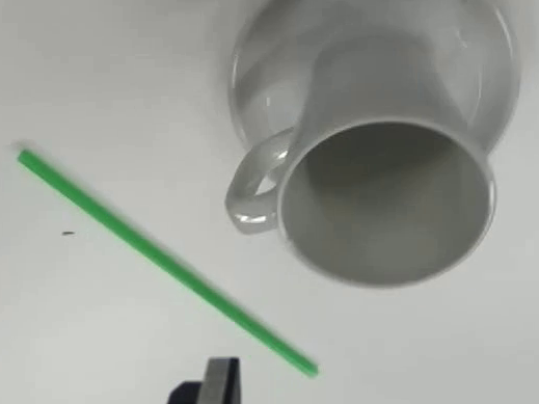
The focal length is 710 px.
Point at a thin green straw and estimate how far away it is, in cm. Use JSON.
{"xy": [31, 160], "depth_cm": 40.8}
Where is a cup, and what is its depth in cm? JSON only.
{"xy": [377, 205], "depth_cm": 34.8}
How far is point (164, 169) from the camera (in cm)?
41.3
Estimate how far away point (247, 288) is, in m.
0.472
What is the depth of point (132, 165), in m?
0.411
